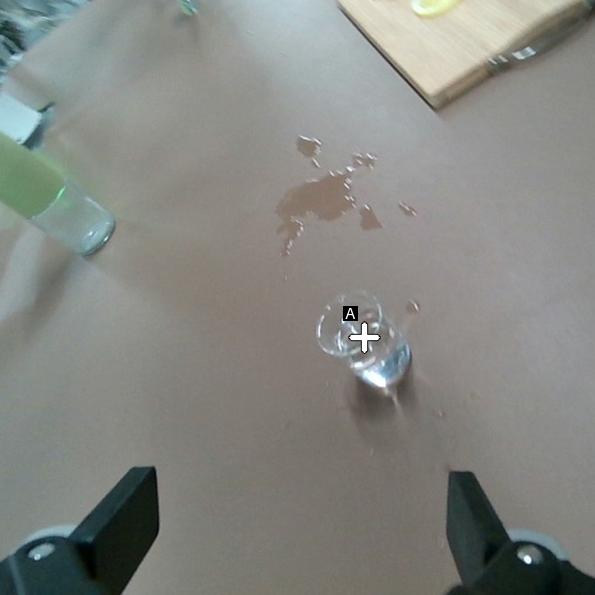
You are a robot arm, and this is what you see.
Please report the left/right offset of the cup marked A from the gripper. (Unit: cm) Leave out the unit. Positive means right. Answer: 3.2
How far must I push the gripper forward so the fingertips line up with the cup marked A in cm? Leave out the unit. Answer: 22.3
